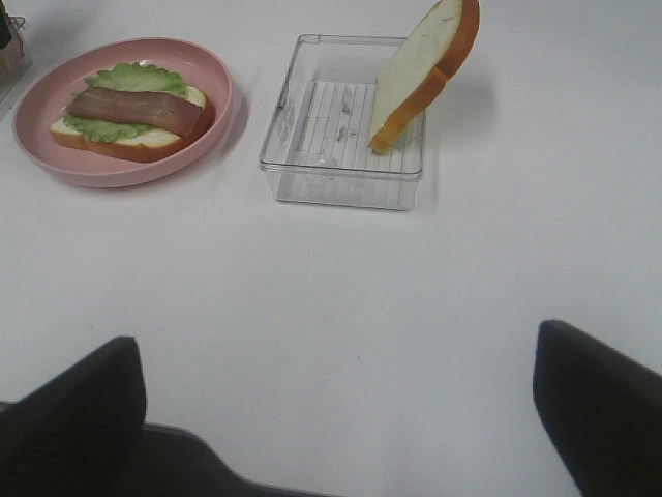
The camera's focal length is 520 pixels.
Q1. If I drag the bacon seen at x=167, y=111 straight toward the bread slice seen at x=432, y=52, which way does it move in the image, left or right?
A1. right

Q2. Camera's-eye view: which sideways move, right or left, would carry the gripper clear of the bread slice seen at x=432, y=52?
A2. left

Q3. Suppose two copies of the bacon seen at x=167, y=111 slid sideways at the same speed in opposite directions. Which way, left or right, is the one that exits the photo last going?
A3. right

